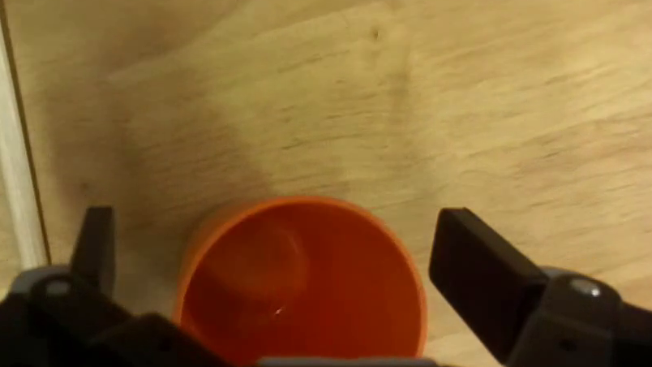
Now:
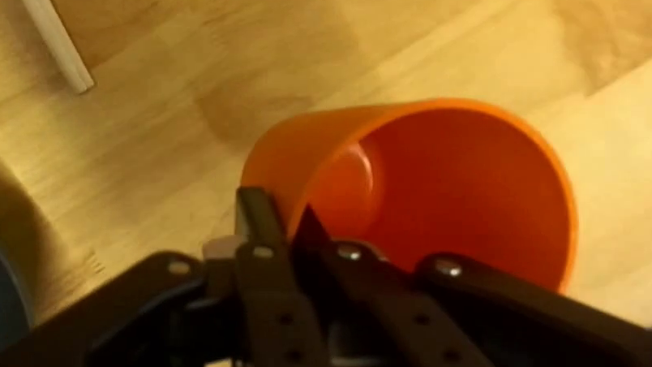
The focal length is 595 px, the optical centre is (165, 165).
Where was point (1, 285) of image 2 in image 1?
out of view
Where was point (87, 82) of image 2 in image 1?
hidden
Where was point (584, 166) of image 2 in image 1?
out of view
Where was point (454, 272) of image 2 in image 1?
on the gripper
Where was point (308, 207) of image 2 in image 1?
on the gripper
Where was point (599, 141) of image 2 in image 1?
out of view
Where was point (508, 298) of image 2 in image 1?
on the gripper
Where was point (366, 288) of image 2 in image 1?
on the gripper
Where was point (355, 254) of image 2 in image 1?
on the gripper
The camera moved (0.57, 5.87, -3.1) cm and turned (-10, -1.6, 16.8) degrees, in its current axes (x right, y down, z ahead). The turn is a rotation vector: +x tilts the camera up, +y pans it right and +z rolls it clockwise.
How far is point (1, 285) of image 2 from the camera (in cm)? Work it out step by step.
Match in image 1: out of view, so can't triangulate
Depth by eye: about 29.4 cm
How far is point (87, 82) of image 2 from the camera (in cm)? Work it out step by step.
Match in image 1: hidden, so can't triangulate
Depth by eye: about 27.9 cm
